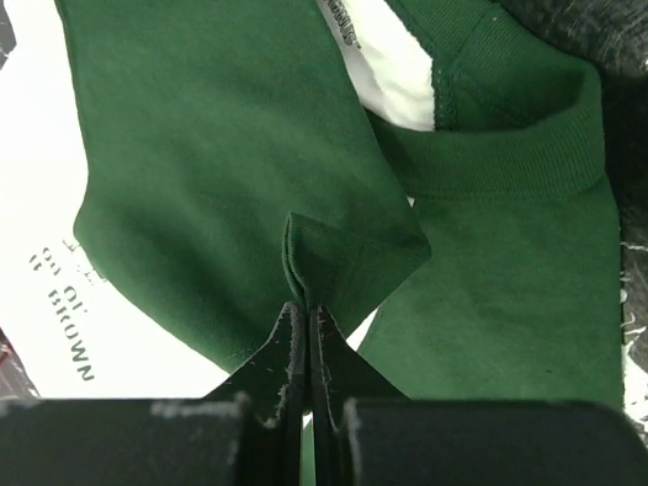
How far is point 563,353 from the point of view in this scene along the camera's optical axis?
0.17m

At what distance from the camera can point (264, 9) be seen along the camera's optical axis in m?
0.18

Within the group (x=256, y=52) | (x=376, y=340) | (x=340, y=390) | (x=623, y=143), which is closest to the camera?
(x=340, y=390)

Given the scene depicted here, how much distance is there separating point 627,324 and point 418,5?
12.5 centimetres

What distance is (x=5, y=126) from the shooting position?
369 millimetres

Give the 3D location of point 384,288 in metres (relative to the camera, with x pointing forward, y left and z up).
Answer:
(0.167, -0.021, -0.016)

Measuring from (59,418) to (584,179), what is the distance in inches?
5.83

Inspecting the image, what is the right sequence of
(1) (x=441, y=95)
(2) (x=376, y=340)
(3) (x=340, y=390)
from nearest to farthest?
(3) (x=340, y=390) < (1) (x=441, y=95) < (2) (x=376, y=340)

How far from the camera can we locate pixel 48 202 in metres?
0.37

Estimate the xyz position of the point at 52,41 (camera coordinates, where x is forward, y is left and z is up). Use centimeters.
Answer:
(28.3, 16.2, 12.0)

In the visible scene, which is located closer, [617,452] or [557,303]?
[617,452]

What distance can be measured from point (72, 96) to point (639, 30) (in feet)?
0.97

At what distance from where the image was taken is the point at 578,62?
13.5cm

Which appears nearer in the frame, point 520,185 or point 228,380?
point 228,380

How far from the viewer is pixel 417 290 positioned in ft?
0.66

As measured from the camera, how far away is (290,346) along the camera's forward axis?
10.5 cm

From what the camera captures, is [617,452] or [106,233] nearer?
[617,452]

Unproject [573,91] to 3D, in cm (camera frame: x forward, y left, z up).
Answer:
(13.8, -7.1, 4.3)

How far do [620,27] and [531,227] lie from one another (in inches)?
2.47

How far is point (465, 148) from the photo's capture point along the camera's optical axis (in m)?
0.16

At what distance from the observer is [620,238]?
14.9 centimetres

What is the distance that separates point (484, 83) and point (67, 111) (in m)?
0.27

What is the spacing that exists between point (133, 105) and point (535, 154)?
0.20m
